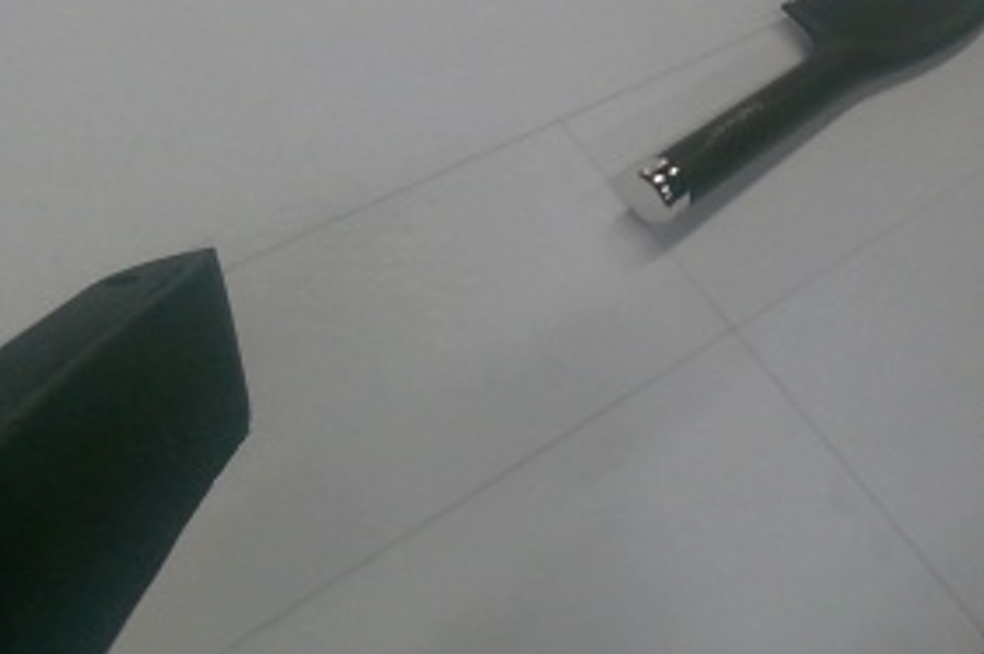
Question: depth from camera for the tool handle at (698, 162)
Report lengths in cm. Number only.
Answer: 23.1

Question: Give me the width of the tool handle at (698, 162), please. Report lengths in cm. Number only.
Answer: 1.8

